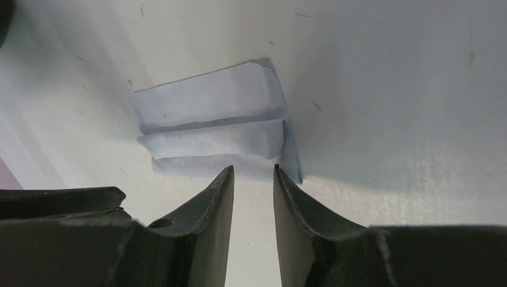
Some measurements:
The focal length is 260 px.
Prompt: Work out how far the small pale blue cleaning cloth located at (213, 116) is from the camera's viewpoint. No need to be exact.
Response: Approximately 165 mm.

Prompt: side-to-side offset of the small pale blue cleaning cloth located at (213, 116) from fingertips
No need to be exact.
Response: Left by 25 mm.

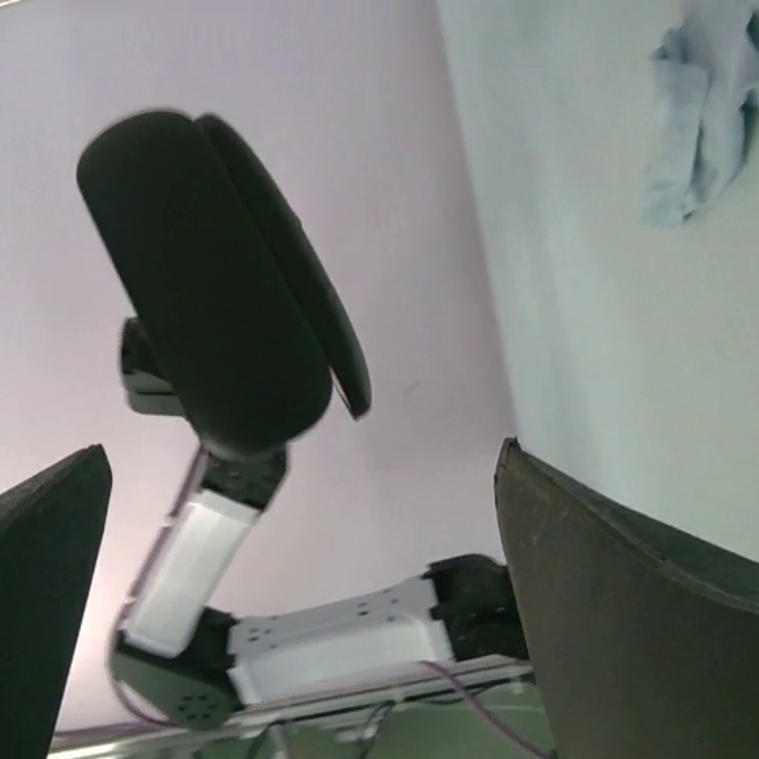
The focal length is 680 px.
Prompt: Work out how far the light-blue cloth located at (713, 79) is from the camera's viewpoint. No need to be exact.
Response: Approximately 270 mm.

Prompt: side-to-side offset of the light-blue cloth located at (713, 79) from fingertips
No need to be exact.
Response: Right by 165 mm.

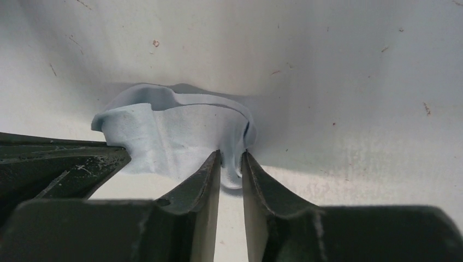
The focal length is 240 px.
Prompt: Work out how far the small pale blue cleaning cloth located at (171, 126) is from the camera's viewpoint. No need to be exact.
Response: Approximately 154 mm.

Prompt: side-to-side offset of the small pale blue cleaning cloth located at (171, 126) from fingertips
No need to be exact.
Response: Left by 39 mm.

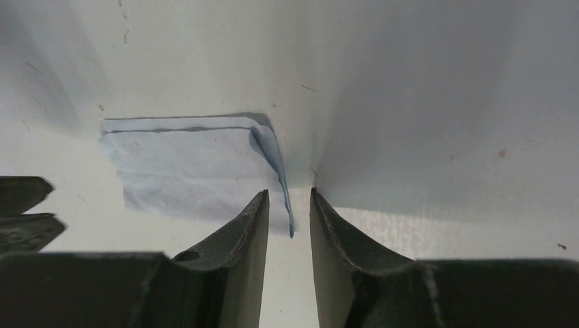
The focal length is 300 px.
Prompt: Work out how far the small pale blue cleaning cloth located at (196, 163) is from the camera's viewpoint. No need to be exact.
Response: Approximately 176 mm.

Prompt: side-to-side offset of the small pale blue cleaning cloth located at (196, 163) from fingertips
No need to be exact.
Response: Left by 55 mm.

